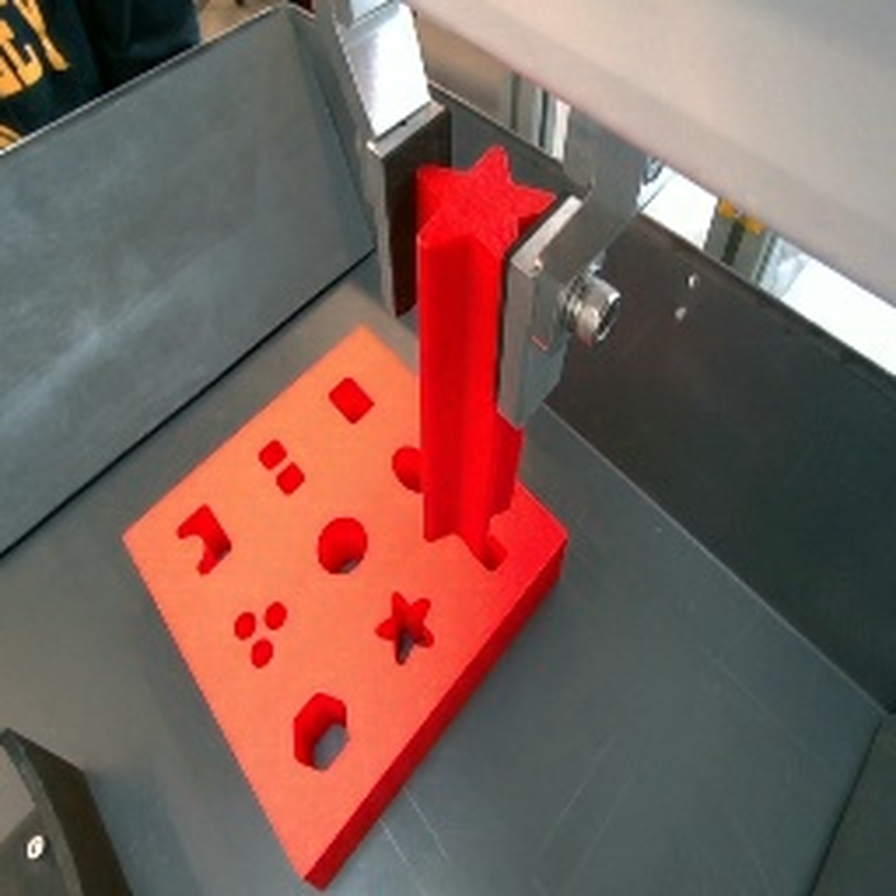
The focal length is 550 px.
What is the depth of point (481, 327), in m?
0.13
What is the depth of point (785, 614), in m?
0.39
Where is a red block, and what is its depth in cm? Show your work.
Pixel: (295, 575)
Edge pixels: (201, 465), (448, 718)
Size in the image = √((448 - 201)² + (718 - 465)²) = 354 px
Physical size ≈ 23.3 cm
Depth = focal length × physical size / size in the image = 550 × 23.3 / 354 = 36.2 cm
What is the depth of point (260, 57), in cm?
53.7
